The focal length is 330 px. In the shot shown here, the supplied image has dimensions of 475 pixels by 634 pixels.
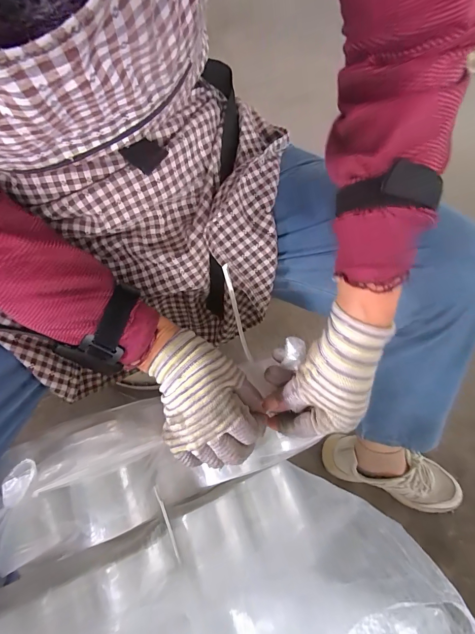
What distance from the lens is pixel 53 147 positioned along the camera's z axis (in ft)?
0.662

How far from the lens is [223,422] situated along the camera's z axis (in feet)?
0.909

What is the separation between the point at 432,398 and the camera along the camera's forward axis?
1.443ft

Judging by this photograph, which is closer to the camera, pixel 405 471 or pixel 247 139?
pixel 247 139

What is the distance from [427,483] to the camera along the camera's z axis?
1.929ft

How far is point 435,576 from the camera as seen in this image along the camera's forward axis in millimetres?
199

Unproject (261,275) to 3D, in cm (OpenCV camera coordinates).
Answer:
(2.7, -4.6, 36.4)

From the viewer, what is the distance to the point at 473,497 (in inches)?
26.35

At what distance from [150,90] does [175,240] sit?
15.7 cm

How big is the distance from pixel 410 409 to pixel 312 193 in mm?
339

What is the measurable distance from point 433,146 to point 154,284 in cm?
26.6

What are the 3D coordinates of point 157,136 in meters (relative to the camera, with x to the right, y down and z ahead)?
(-0.074, -0.167, 0.304)

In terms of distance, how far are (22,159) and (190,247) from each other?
0.158 metres

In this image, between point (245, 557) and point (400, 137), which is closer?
point (400, 137)

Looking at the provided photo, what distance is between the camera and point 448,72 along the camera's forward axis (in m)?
0.209

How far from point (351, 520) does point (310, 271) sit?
9.41 inches

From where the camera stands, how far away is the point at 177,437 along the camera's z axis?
11.74 inches

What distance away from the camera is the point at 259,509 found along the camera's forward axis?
35.2cm

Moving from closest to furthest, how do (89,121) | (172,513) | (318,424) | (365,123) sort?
(89,121), (365,123), (318,424), (172,513)

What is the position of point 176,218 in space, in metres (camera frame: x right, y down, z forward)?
(-0.066, -0.107, 0.356)

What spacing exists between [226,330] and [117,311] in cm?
15.2

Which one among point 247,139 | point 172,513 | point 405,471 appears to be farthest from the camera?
point 405,471

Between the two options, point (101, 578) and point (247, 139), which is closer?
point (101, 578)
